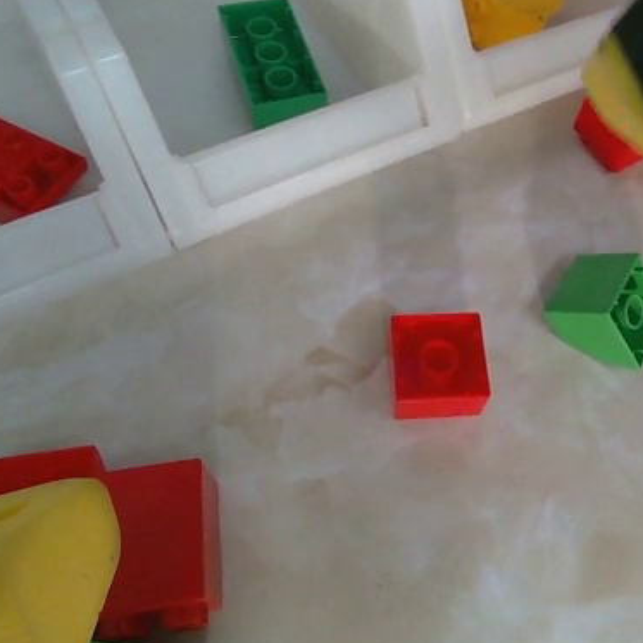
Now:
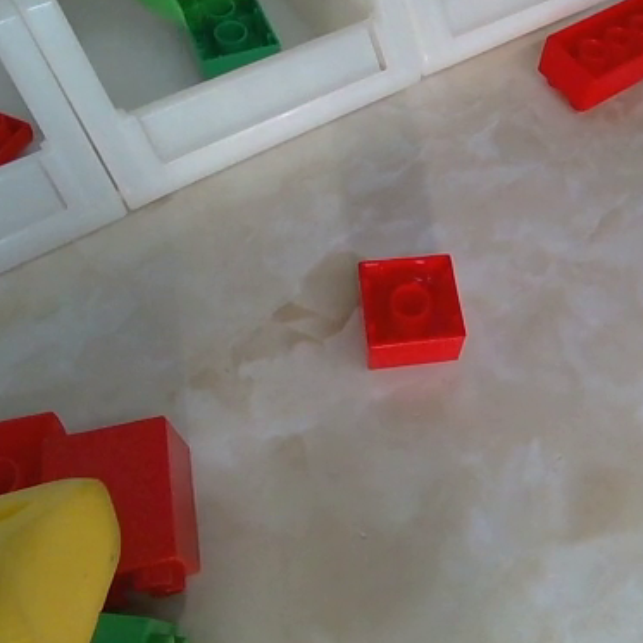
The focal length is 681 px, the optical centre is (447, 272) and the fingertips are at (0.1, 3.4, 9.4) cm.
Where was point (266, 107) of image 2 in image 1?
[311, 157]
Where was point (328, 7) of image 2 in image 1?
[376, 61]
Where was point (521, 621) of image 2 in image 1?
out of view
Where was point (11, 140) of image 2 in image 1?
[68, 173]
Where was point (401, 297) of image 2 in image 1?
[430, 352]
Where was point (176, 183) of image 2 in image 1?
[222, 226]
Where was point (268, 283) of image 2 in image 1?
[301, 326]
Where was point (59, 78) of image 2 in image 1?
[121, 125]
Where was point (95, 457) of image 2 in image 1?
[133, 494]
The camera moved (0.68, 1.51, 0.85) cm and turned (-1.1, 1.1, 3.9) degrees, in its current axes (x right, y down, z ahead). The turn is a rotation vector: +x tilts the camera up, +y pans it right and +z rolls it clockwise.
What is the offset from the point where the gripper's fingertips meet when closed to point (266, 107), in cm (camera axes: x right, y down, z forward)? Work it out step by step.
In image 1: (311, 157)
Lens distortion: small
Without the rotation = (311, 157) rotated by (1.1, -1.1, -3.9) degrees = (289, 153)
Shift in y = 153 - 107 = 46 px
Pixels from centre = 153 - 272 = -119 px
Depth = (focal length * move down - pixels from centre * move ahead) / shift = (681 * 1.51 - (-119) * 0.85) / 46 = (1028.31 - (-101.15)) / 46 = 1129.46 / 46 = 24.6 cm
Right of the camera = (x - centre x) * depth / focal length = (266 - 447) * 24.6 / 681 = -6.5 cm
Down from the camera = (y - centre y) * depth / focal length = (107 - 272) * 24.6 / 681 = -6.0 cm
From the fingertips = (right, down, depth) - fingertips = (-6.5, -6.0, 24.6) - (0.1, 3.4, 9.4) = (-6.6, -9.4, 15.2) cm
Between the fingers? no
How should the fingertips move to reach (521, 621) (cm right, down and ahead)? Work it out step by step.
In image 1: out of view, so can't triangulate
Estimated depth: about 19.9 cm
Right of the camera = (x - centre x) * depth / focal length = (521 - 447) * 19.9 / 681 = 2.2 cm
Down from the camera = (y - centre y) * depth / focal length = (621 - 272) * 19.9 / 681 = 10.2 cm
From the fingertips = (right, down, depth) - fingertips = (2.2, 10.2, 19.9) - (0.1, 3.4, 9.4) = (2.1, 6.8, 10.5) cm
Between the fingers? no
